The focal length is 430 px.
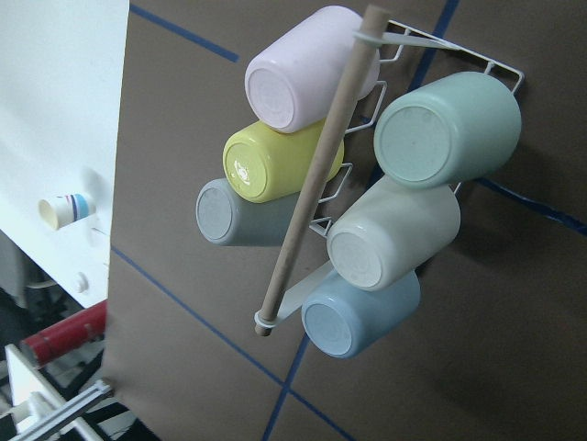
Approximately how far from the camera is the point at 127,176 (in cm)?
68.2

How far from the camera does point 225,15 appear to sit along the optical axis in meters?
0.487

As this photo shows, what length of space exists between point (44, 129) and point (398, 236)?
97.4 centimetres

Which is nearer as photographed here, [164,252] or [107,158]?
[164,252]

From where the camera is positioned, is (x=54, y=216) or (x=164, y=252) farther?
(x=54, y=216)

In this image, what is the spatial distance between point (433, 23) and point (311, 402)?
496 millimetres

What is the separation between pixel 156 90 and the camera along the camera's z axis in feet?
1.921

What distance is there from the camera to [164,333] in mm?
763

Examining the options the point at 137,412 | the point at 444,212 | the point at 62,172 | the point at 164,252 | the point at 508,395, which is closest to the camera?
the point at 444,212

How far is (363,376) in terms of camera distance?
0.534 meters

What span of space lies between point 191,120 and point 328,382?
0.394m

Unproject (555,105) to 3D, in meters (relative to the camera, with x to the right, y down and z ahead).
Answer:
(0.209, -0.094, 0.339)

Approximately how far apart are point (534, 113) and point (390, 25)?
0.147 metres

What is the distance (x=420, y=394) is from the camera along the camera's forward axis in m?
0.495

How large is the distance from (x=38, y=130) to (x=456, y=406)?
102.8 centimetres

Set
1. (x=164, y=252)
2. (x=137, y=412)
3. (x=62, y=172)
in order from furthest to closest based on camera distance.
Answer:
(x=62, y=172) → (x=137, y=412) → (x=164, y=252)

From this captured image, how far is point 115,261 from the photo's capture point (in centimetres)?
77.9

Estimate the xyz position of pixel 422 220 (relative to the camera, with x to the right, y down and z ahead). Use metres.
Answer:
(0.089, -0.002, 0.296)

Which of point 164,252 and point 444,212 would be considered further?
point 164,252

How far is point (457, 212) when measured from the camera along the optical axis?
1.043 ft

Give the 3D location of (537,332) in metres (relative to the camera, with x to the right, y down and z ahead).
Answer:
(0.228, 0.102, 0.400)

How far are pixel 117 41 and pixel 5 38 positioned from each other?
1.332 feet

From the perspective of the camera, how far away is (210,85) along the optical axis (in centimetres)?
53.0
